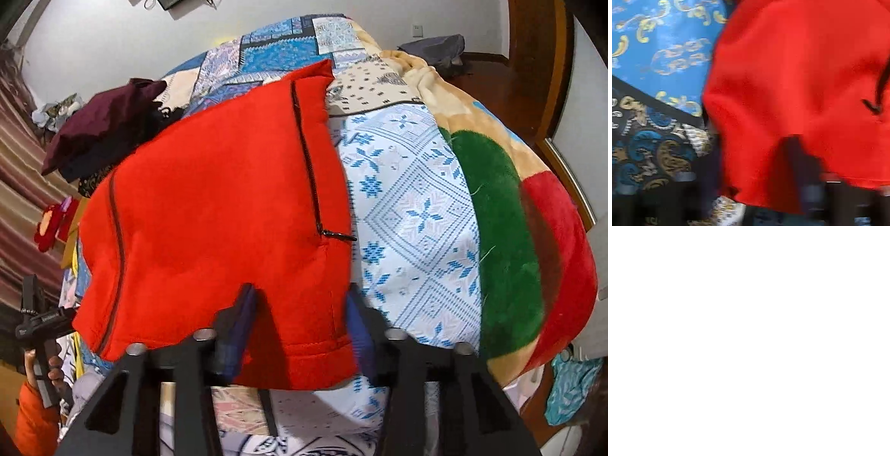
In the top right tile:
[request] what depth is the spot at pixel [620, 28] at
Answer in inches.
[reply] Looks like 3.9 in.
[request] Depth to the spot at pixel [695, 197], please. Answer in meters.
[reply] The depth is 0.073 m.
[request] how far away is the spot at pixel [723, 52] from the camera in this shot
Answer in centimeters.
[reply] Roughly 11.9 cm.
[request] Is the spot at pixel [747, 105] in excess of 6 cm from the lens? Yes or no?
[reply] yes
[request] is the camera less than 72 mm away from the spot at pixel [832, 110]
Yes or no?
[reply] no
